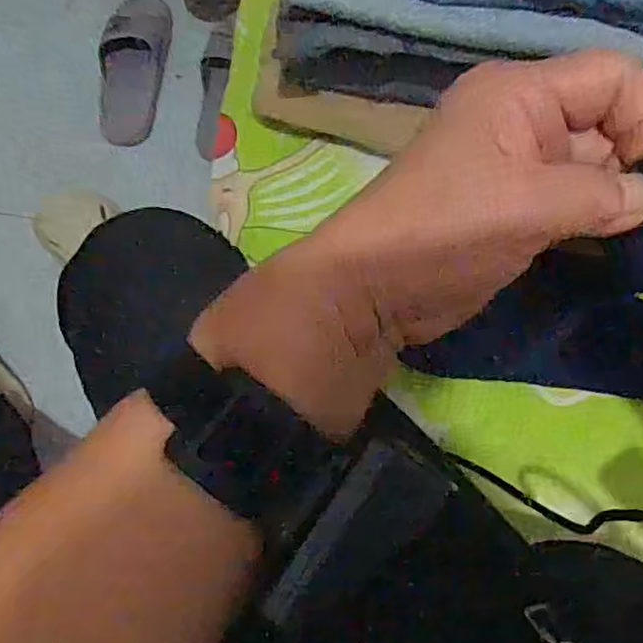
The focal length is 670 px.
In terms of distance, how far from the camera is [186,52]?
1133mm

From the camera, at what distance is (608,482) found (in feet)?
1.510

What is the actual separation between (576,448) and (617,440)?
0.095ft

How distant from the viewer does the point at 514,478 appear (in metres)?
0.461

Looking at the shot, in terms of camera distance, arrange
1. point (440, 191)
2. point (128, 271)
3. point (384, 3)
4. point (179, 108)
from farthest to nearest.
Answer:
1. point (179, 108)
2. point (128, 271)
3. point (384, 3)
4. point (440, 191)

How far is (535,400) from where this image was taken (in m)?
0.472

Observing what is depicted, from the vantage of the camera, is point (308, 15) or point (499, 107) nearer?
point (499, 107)

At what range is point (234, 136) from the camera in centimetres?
54.3

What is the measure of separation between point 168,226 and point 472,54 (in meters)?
0.237

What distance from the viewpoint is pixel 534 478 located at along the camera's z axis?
18.16 inches

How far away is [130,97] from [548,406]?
2.841 feet

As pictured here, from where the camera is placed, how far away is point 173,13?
117.7cm

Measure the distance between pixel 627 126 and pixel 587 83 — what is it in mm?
21

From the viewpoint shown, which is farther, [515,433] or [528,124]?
[515,433]

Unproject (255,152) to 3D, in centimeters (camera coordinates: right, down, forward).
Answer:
(-5.3, -13.6, 53.5)

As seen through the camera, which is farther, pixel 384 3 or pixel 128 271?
pixel 128 271

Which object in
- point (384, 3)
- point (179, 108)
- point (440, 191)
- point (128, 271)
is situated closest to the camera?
point (440, 191)

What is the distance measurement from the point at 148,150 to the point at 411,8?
0.754 metres

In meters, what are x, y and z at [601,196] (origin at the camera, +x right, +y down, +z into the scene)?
(0.084, -0.037, 0.202)

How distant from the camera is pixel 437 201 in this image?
19.8 cm

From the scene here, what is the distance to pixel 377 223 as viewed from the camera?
0.201m

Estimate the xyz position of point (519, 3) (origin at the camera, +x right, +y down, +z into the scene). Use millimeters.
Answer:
(112, -180, 379)

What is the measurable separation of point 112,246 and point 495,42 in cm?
27.9
